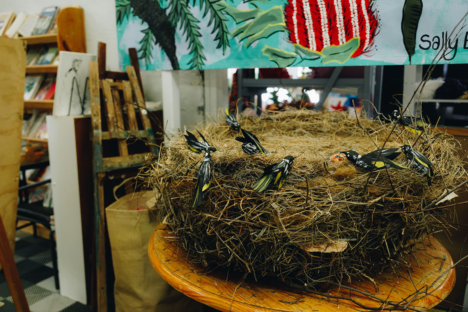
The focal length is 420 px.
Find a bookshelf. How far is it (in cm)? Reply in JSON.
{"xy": [62, 42], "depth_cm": 246.8}
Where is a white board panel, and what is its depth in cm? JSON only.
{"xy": [66, 206], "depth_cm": 211.4}
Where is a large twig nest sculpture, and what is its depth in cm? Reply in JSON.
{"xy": [308, 197], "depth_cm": 118.5}
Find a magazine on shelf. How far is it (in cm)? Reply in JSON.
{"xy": [45, 20], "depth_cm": 281.2}
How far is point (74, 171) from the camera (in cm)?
207.0
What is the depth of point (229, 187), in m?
1.216
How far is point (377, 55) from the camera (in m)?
1.605
